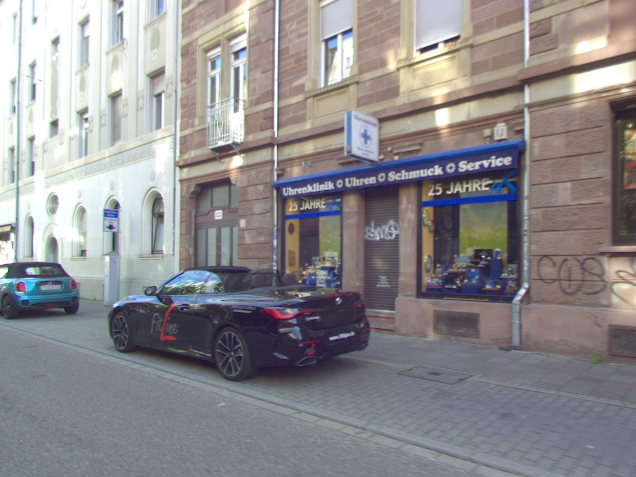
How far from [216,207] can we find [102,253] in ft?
23.2

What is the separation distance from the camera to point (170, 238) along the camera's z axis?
1451 centimetres

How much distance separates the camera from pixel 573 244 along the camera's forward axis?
664 centimetres

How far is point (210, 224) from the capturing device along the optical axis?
43.4 feet

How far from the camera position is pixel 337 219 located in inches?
425

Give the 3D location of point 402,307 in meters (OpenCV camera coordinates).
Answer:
(1.55, 1.23, 8.62)

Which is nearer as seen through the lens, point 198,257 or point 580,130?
point 580,130

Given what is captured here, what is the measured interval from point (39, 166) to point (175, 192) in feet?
41.5

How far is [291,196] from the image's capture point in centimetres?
1073

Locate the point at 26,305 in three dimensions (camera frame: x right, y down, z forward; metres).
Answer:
(-7.42, 1.66, 12.29)

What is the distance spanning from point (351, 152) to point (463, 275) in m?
2.93

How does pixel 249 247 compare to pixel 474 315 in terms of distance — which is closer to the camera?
pixel 474 315

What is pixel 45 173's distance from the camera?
2222 centimetres

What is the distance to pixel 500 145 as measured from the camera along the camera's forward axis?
7.47 meters

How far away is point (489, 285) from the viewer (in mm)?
8205

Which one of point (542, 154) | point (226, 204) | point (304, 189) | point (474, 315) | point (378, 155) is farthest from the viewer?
point (226, 204)

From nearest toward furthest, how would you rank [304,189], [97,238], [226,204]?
[304,189] < [226,204] < [97,238]

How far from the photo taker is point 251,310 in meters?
5.46

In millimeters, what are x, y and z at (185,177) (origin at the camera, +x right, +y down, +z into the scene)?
(-3796, -1712, 13854)

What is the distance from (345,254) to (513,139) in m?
3.89

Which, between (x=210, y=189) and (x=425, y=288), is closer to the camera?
(x=425, y=288)

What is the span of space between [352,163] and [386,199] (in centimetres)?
101

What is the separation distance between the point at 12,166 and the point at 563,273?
28.5m
